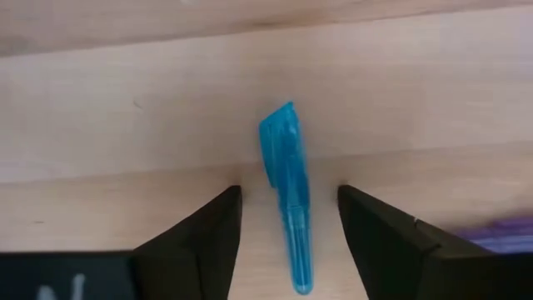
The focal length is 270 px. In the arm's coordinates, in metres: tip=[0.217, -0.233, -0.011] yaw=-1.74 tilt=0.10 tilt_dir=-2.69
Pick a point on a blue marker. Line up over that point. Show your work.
Blue marker: at (290, 200)
Going straight down, the gripper lands at: (293, 199)
Gap right in the image ≈ -0.002 m
Gap up in the image ≈ 0.005 m
Image right, in the arm's axes = (cos(yaw), sin(yaw)) = (cos(-1.74), sin(-1.74)) = (-0.168, -0.986)
Image up, in the arm's axes = (-sin(yaw), cos(yaw)) = (0.986, -0.168)
Move = gap right × image right + gap up × image up = -0.002 × (-0.168, -0.986) + 0.005 × (0.986, -0.168) = (0.005, 0.001) m
New position = tip + move = (0.217, -0.233) + (0.005, 0.001) = (0.222, -0.232) m
Length of the move = √(0.005² + 0.001²) = 0.005 m
Lined up to begin with (within 0.02 m)? 0.005 < 0.02, so yes
